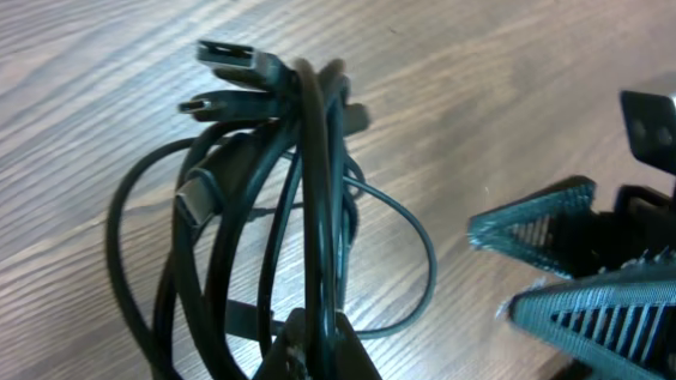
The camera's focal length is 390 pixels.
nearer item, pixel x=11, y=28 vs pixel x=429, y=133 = Pixel x=11, y=28.
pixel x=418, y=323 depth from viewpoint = 36.7 cm.
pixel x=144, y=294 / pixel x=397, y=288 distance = 21.2 cm.
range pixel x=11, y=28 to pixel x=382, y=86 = 27.8 cm.
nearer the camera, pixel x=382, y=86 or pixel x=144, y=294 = Pixel x=144, y=294.
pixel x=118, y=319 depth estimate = 27.8 cm.
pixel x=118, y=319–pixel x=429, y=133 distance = 30.2 cm.
